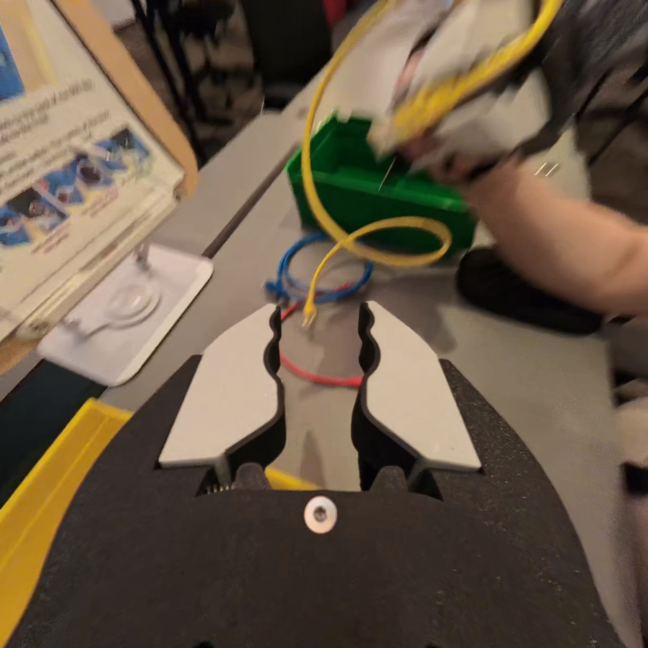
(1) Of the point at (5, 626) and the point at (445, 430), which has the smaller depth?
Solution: the point at (445, 430)
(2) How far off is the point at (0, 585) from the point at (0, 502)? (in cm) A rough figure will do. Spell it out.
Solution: thirteen centimetres
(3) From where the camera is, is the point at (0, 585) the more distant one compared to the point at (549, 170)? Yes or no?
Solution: no
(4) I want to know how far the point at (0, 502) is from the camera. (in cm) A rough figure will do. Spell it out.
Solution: twenty-nine centimetres
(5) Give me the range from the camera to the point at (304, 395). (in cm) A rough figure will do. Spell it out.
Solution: thirty-three centimetres
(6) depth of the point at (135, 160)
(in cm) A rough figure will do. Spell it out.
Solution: twenty-nine centimetres
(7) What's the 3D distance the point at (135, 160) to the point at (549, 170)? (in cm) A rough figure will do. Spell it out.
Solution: seventy-two centimetres
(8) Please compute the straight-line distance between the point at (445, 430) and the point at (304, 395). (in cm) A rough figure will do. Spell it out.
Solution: twenty-eight centimetres
